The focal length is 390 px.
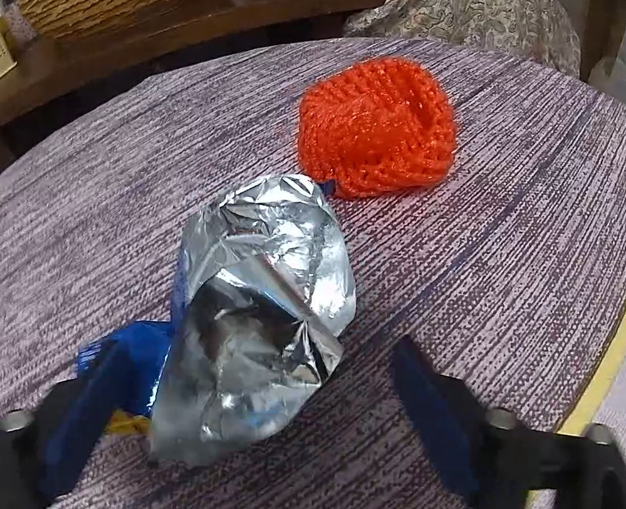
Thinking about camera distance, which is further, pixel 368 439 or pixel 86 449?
pixel 368 439

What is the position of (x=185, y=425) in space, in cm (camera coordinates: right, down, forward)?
(-3.4, 4.8, 9.6)

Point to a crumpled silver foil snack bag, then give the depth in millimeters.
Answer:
(259,313), 103 millimeters

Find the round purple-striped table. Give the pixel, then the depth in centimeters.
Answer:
(510,269), 16.5 centimeters

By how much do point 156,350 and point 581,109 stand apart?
328mm

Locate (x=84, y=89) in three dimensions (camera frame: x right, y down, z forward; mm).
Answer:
(-330, -244, 455)

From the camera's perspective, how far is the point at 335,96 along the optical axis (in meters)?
0.182

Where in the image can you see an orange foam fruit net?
(375, 131)

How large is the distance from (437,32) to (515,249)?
0.514 meters

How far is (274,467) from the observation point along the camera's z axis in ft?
0.409

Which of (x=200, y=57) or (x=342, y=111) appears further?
(x=200, y=57)

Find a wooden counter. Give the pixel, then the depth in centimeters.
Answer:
[159, 31], 42.2 centimeters

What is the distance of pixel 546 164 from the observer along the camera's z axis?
20.4 cm

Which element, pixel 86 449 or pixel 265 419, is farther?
pixel 265 419

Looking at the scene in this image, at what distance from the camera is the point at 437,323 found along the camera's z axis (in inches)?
6.07

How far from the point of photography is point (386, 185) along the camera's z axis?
0.182 metres

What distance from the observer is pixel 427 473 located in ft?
0.391

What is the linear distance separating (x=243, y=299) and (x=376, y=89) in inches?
5.11

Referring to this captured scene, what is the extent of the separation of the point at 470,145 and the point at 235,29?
39.1 centimetres

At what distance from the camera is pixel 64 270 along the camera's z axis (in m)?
0.182

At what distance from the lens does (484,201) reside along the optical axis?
0.190 m
